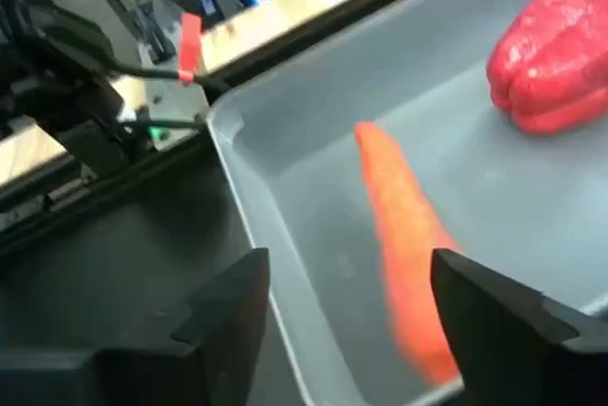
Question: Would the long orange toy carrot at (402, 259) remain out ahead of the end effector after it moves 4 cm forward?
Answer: yes

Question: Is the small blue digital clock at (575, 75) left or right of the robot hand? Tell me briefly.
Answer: I don't see a small blue digital clock.

